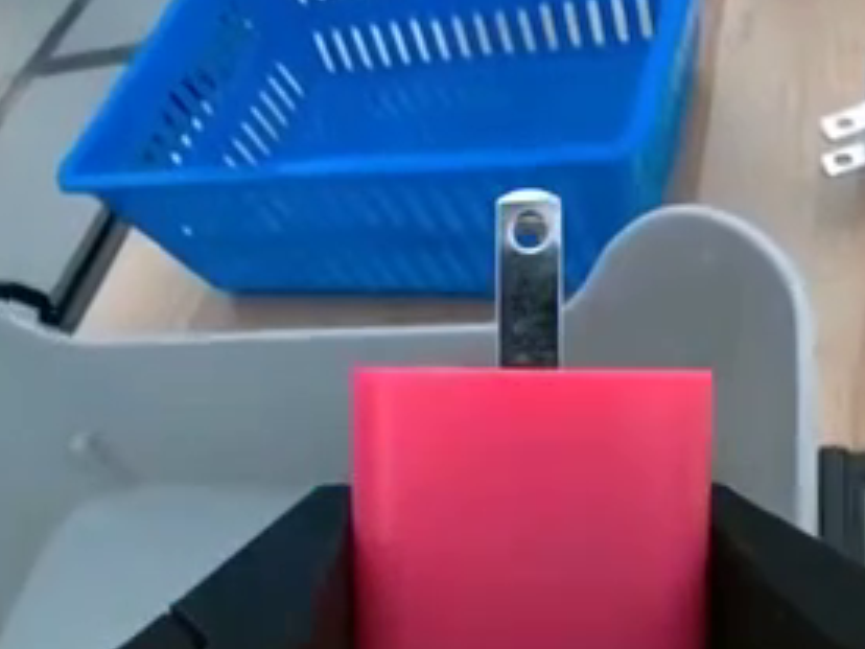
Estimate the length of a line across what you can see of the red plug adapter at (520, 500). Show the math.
True size ~ 3.1 cm
Opposite edges: (355, 500), (706, 500)
Apparent size = 706 - 355 = 351 px
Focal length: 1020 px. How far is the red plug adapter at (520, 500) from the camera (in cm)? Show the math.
Distance = focal length * true size / apparent size = 1020 * 3.1 / 351 = 9.0 cm
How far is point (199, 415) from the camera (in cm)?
21.7
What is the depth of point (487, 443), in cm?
9.0
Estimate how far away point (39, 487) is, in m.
0.241
